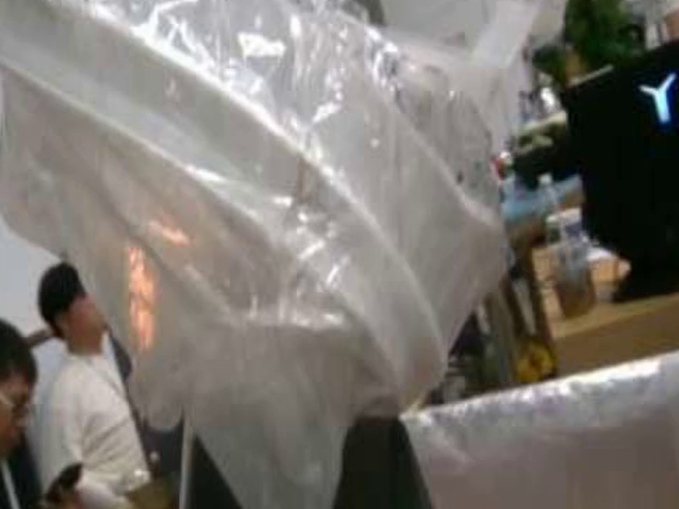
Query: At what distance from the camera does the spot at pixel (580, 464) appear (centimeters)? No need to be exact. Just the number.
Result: 43
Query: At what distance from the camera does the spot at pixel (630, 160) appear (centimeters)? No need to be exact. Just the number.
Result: 160
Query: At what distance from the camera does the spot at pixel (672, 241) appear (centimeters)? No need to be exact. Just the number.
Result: 157
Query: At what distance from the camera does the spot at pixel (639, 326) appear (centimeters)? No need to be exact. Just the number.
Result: 145
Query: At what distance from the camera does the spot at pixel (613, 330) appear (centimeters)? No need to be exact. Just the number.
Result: 145
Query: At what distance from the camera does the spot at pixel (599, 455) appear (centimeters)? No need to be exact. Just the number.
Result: 42
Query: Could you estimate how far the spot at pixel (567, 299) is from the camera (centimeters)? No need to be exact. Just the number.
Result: 156
